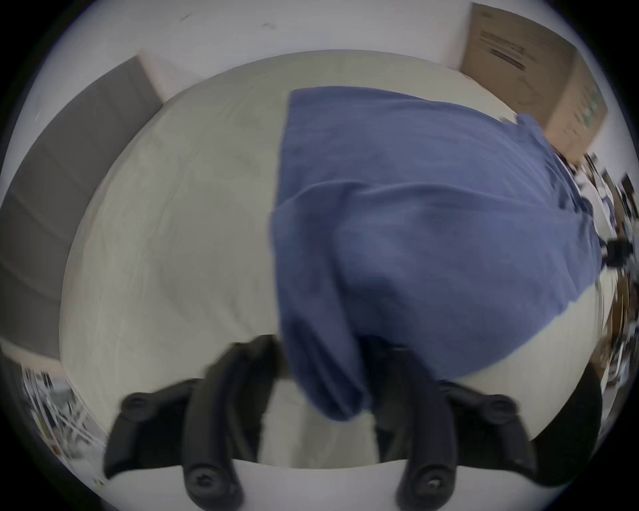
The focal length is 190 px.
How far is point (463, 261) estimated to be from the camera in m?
0.14

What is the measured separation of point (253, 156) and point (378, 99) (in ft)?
0.80

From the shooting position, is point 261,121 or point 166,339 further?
point 261,121

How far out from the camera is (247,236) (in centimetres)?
13.4

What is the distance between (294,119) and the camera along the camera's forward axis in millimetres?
189

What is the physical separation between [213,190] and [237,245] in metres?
0.07

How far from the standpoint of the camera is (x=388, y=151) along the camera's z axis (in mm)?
197

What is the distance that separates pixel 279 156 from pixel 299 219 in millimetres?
70

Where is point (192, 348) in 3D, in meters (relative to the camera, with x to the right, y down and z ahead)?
(-0.092, 0.067, 0.105)

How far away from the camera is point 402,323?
0.453ft

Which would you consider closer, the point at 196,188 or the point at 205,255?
the point at 205,255

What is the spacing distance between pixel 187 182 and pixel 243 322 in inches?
6.84

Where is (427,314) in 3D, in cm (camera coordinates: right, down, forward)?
(8.8, 4.8, 13.4)

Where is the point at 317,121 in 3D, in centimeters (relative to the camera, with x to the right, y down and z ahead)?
(-0.4, -18.2, 21.4)

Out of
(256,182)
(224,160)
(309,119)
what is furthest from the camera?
(309,119)

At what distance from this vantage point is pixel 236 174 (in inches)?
6.41

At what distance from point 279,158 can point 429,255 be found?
0.557ft

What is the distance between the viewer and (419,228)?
6.36 inches

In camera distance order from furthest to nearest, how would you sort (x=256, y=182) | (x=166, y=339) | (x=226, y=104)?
(x=226, y=104) > (x=256, y=182) > (x=166, y=339)

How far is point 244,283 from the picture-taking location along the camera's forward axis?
0.396 ft

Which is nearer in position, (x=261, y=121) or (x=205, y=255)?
(x=205, y=255)

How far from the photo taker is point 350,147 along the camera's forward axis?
20.4cm

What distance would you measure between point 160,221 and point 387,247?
232 millimetres
